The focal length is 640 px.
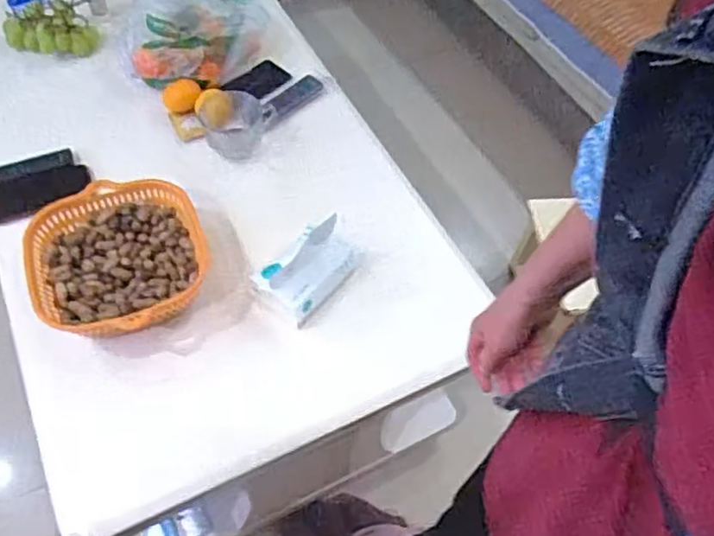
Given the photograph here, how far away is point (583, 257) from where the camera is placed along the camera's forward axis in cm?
53.5

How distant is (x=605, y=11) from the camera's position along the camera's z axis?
149.0 centimetres

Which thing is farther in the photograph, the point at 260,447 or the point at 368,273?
the point at 368,273

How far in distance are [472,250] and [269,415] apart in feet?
3.864

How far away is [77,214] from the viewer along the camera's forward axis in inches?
36.40

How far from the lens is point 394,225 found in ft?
3.361

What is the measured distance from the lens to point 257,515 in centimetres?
106.7

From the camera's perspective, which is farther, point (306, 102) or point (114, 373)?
point (306, 102)

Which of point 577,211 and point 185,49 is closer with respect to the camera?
point 577,211

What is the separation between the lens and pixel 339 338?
915mm

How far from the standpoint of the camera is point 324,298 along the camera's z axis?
92.6 centimetres

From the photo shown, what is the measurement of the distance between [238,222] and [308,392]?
30.2 centimetres

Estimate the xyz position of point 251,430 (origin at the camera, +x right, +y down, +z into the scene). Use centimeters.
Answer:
(-13.8, 21.2, 84.0)

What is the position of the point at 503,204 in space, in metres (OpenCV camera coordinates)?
(0.440, -0.190, 1.914)

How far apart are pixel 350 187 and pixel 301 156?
0.103 metres

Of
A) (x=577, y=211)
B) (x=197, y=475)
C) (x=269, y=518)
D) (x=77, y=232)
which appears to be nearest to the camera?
(x=577, y=211)

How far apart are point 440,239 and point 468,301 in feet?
0.380

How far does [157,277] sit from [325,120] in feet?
1.402

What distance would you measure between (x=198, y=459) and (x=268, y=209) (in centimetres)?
39.7

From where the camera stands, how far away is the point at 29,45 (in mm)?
1184

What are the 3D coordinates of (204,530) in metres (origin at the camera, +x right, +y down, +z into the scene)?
(-0.253, 0.435, 1.067)

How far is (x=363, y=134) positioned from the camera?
1.137m

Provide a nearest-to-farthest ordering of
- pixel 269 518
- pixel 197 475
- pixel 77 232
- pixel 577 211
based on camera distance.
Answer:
pixel 577 211, pixel 197 475, pixel 77 232, pixel 269 518
